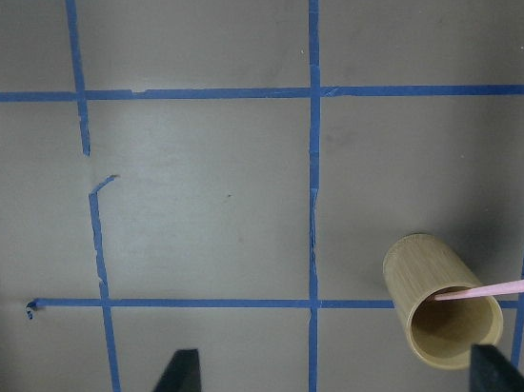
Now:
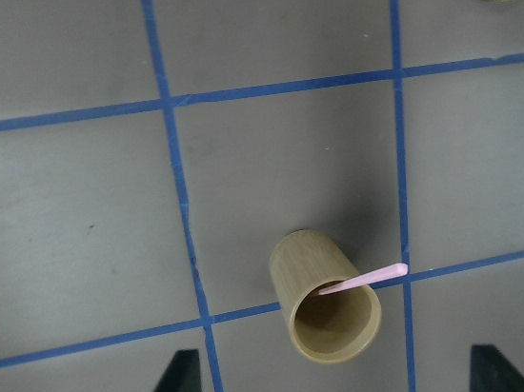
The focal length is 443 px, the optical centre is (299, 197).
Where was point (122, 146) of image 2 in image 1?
[269, 126]
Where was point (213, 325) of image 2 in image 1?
[320, 310]
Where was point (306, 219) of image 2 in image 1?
[428, 223]
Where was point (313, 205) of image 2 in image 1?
[438, 210]
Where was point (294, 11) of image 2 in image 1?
[454, 17]
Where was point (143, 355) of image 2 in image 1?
[251, 323]
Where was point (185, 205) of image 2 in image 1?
[314, 190]
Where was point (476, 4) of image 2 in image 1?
out of view
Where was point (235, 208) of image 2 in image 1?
[360, 201]
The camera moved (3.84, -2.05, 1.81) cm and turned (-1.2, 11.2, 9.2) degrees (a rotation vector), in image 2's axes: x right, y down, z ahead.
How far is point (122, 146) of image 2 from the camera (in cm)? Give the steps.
Same point in image 1: (269, 126)
Lens distortion: small
Corrected for the turn = (269, 126) rotated by (1.2, -11.2, -9.2) degrees = (167, 127)
Disparity in x = 167 − 122 = 45 px
Pixels from centre = 167 − 299 = -132 px
Depth = (focal length × move right − pixels from centre × move ahead) ÷ disparity = (443 × 3.84 − (-132) × 1.81) ÷ 45 = (1701.12 − (-238.92)) ÷ 45 = 1940.04 ÷ 45 = 43.1 cm
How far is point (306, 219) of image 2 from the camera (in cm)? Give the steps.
Same point in image 1: (428, 223)
Lens distortion: small
Corrected for the turn = (428, 223) rotated by (1.2, -11.2, -9.2) degrees = (340, 200)
Disparity in x = 340 − 306 = 34 px
Pixels from centre = 340 − 299 = 41 px
Depth = (focal length × move right − pixels from centre × move ahead) ÷ disparity = (443 × 3.84 − 41 × 1.81) ÷ 34 = (1701.12 − 74.21) ÷ 34 = 1626.91 ÷ 34 = 47.9 cm
